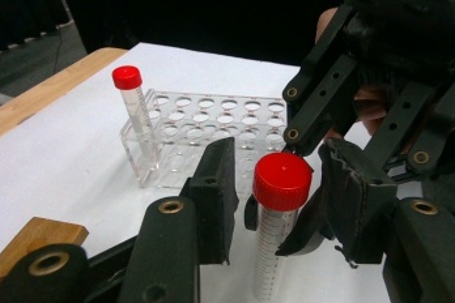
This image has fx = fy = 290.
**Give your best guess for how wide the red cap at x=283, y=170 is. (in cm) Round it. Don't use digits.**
two centimetres

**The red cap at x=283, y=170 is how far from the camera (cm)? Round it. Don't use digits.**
ten centimetres

